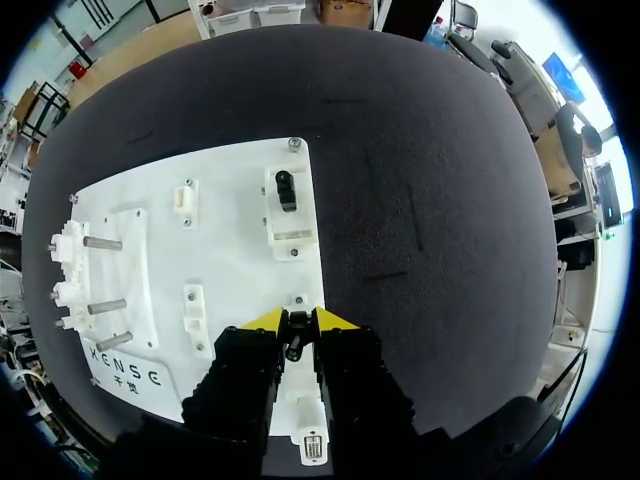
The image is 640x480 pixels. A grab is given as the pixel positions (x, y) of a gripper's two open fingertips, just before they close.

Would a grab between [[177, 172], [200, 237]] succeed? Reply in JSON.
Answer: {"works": true}

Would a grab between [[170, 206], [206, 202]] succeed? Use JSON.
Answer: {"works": true}

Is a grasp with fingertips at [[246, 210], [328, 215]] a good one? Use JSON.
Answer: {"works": true}

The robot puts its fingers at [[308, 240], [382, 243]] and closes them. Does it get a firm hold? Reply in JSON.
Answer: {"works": false, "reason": "misses"}

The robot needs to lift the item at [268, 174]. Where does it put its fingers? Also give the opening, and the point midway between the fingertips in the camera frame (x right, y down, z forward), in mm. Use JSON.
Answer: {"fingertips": [[255, 199], [321, 203]], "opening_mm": 40, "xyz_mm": [-12, -19, 124]}

